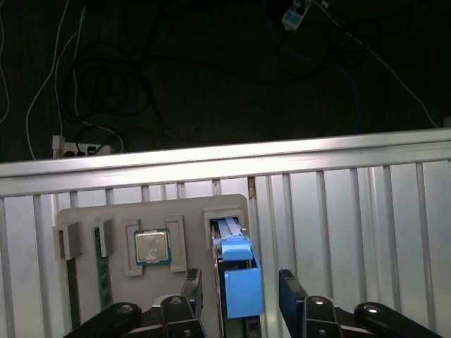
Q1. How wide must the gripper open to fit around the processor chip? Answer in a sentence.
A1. Measured across, the processor chip comes to 1.3 inches.

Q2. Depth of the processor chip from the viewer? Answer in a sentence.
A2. Along the camera's viewing axis, the processor chip is 11.4 inches out.

